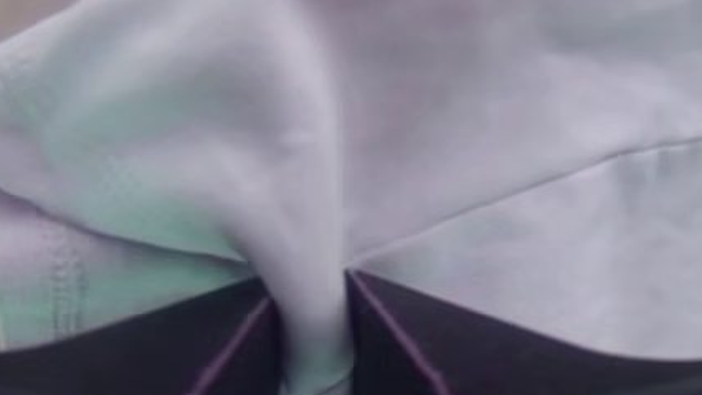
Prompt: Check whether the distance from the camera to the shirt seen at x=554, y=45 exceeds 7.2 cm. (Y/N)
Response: Y

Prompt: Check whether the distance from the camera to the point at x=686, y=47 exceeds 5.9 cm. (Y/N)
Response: Y

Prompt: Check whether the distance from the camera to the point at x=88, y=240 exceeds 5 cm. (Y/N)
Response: Y

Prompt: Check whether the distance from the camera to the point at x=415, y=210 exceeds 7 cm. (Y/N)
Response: Y

